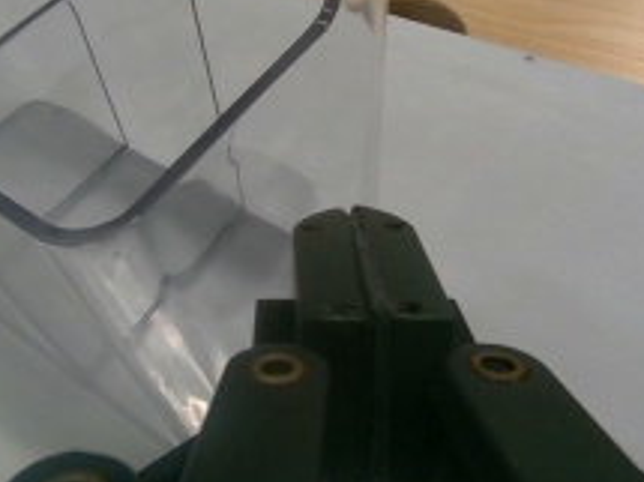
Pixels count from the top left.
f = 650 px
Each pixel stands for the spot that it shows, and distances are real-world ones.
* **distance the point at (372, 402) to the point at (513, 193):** 4 in
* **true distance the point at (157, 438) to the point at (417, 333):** 3 in
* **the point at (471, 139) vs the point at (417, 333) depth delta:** 4 in
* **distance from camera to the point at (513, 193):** 7 in
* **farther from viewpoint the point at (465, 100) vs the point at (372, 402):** the point at (465, 100)
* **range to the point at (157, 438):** 5 in
